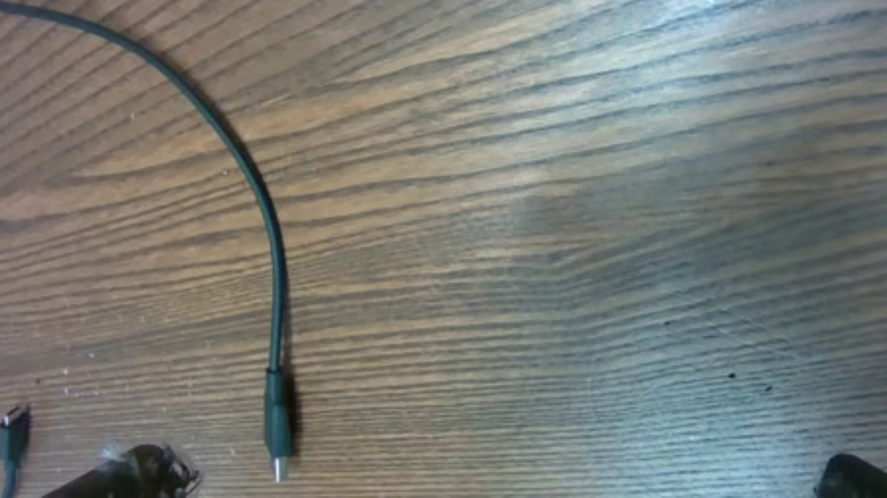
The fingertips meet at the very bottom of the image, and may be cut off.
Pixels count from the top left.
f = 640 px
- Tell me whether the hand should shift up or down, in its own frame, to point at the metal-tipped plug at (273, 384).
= down
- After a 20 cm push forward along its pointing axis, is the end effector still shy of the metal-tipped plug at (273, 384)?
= No
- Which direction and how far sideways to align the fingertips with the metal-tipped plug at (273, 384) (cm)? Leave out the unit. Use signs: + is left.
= +9.4
